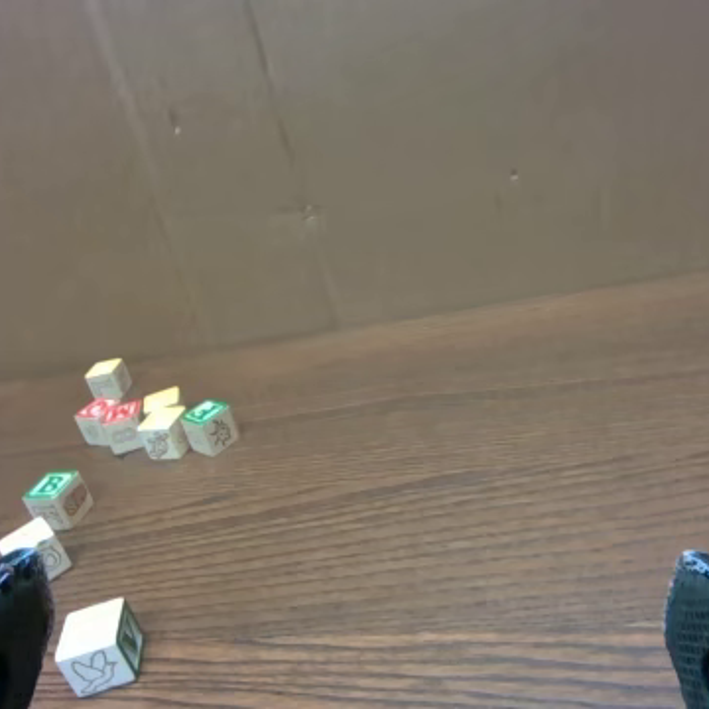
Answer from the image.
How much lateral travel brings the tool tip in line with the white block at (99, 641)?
Left 12.5cm

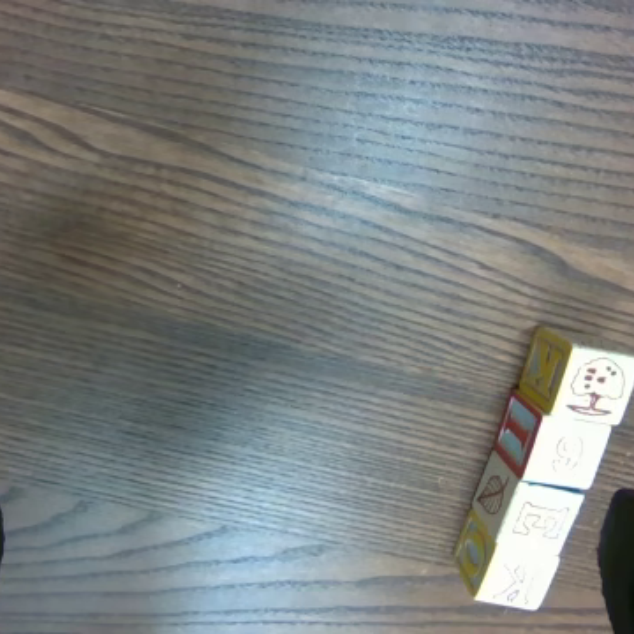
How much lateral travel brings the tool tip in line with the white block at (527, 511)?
Right 9.7cm

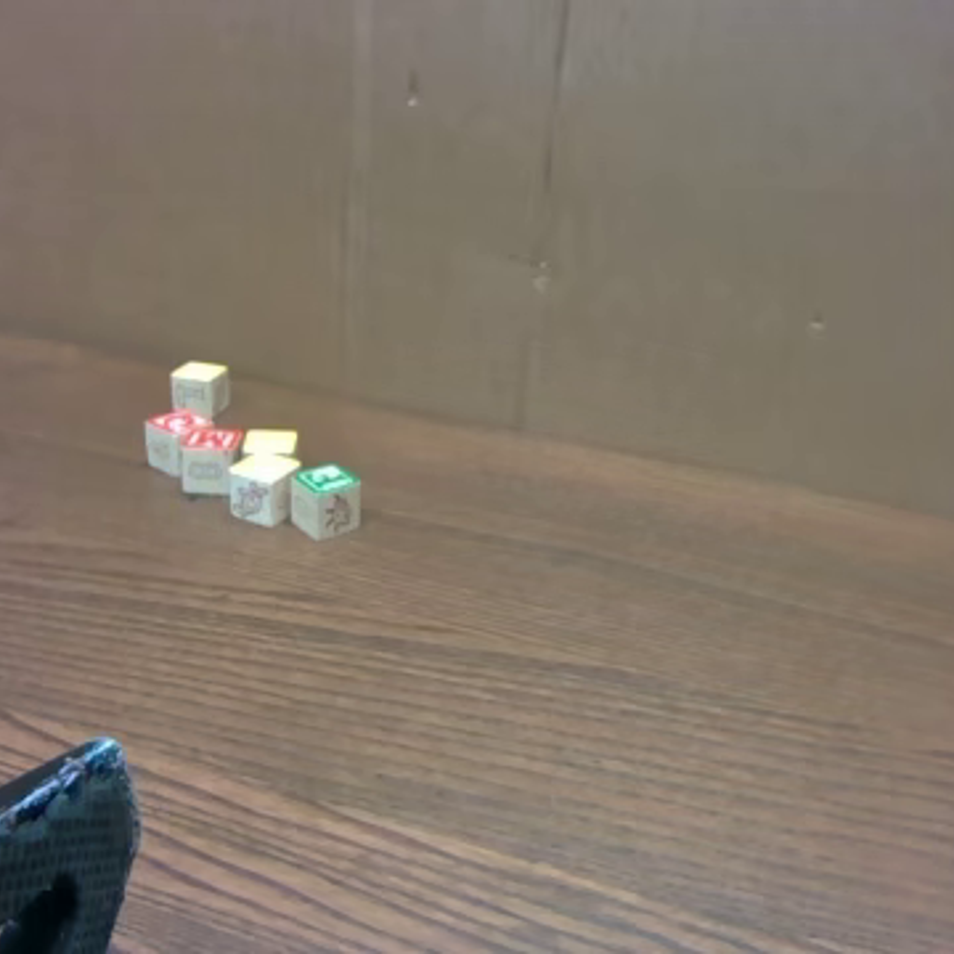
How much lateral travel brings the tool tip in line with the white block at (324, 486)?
Left 12.4cm

